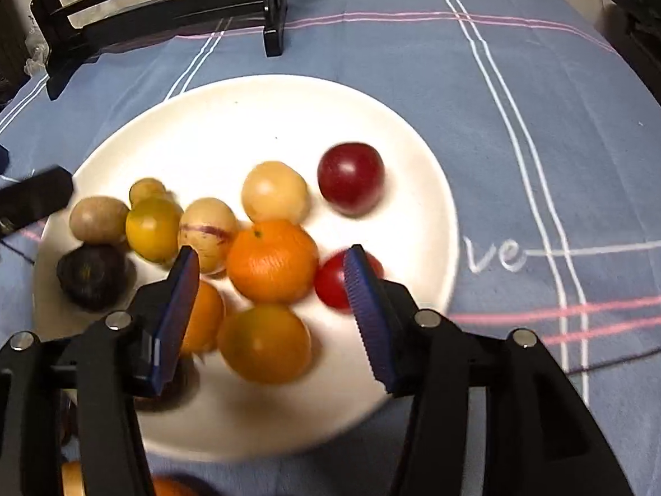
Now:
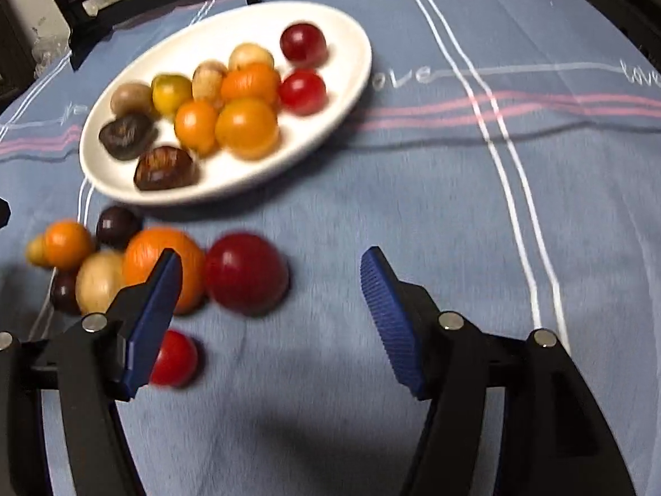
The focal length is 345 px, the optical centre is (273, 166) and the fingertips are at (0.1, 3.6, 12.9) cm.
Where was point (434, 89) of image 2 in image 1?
[521, 284]
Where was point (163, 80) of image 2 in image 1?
[140, 210]
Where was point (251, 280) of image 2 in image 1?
out of view
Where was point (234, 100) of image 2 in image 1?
[251, 299]
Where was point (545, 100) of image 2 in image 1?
[635, 311]
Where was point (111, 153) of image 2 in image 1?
[73, 300]
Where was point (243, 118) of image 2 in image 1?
[266, 343]
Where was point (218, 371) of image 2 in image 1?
out of view
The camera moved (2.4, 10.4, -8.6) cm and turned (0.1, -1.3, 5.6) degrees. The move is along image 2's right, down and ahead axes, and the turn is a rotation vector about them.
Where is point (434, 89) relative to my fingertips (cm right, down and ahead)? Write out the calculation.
Same point in image 1: (521, 284)
Lens distortion: too large to triangulate
Estimated depth ≈ 22.3 cm
Right of the camera ≈ 11.4 cm
Down from the camera ≈ -5.5 cm
Offset = (right, down, depth) - fingertips = (11.4, -5.5, 22.3) - (0.1, 3.6, 12.9) = (11.3, -9.1, 9.4) cm
Would the fingertips close on that exact spot? no
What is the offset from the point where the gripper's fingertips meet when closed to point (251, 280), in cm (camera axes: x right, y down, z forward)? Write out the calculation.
Same point in image 1: out of view, so can't triangulate
Estimated depth ≈ 14.6 cm
Right of the camera ≈ -1.0 cm
Down from the camera ≈ 5.0 cm
Offset = (right, down, depth) - fingertips = (-1.0, 5.0, 14.6) - (0.1, 3.6, 12.9) = (-1.1, 1.4, 1.7) cm
Would the fingertips close on that exact spot? maybe
